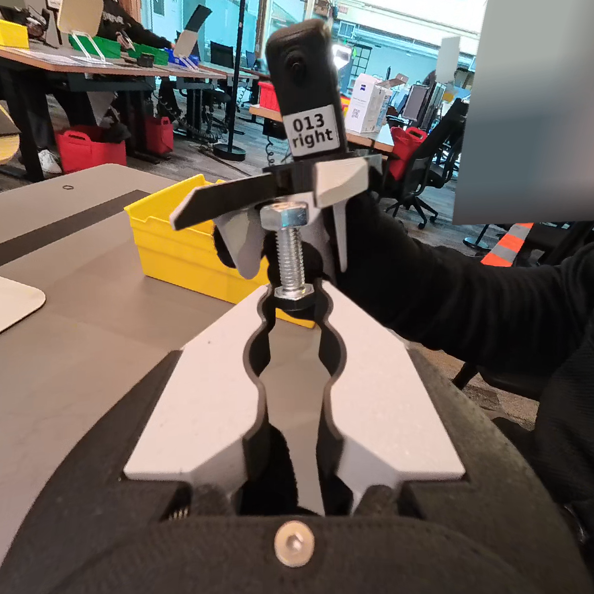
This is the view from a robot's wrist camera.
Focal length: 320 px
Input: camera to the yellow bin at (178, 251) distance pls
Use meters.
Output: Maybe 0.439 meters.
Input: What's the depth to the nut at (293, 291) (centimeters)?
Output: That's 13.0 centimeters.
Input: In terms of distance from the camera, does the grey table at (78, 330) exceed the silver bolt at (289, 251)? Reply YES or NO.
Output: YES
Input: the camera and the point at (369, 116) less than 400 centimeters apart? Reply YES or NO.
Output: YES
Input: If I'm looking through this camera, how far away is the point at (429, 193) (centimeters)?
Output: Its depth is about 435.9 centimeters.
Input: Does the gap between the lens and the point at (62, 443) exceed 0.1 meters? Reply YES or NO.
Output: YES
